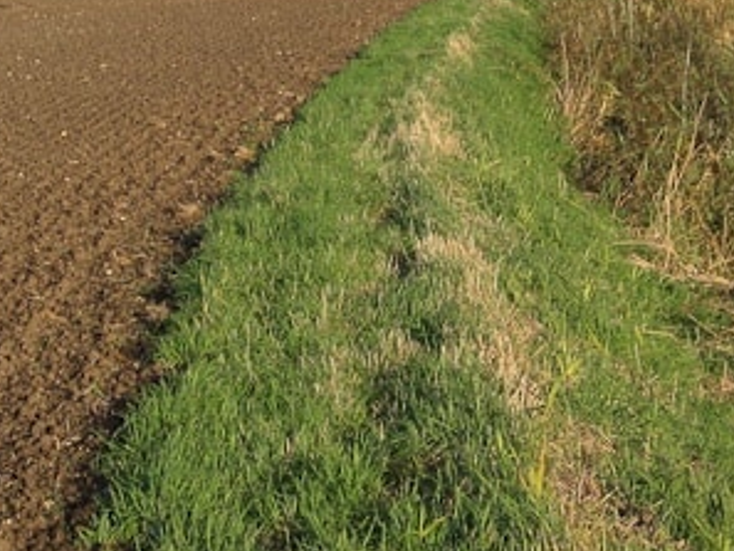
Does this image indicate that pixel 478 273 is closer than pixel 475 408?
No

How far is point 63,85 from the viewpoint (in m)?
16.7

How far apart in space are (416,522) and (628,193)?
760 cm

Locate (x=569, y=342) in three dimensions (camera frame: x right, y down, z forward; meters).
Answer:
(0.96, 0.31, 7.55)

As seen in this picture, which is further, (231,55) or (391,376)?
(231,55)

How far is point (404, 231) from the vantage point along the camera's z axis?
9.11 m

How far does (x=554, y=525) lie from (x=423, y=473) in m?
0.68

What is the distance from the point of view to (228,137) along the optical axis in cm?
1309

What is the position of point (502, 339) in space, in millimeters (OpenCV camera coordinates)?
(584, 275, 6874)

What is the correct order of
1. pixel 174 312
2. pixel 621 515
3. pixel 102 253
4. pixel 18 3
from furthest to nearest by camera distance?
pixel 18 3 → pixel 102 253 → pixel 174 312 → pixel 621 515

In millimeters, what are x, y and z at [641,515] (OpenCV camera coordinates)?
(979, 854, 5728)

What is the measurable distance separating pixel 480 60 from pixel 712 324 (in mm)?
8980

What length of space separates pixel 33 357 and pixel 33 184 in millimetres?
4165

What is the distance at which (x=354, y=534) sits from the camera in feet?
16.6

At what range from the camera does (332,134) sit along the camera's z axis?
40.5 feet

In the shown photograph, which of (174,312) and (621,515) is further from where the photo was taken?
(174,312)

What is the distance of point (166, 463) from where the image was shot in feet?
17.9

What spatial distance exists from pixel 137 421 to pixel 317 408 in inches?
26.5

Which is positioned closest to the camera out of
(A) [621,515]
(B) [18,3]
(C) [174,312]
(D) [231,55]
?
(A) [621,515]

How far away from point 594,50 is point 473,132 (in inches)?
208

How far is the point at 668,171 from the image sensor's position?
12.3 m

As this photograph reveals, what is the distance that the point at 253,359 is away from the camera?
6.70 metres

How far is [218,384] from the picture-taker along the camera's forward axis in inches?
249
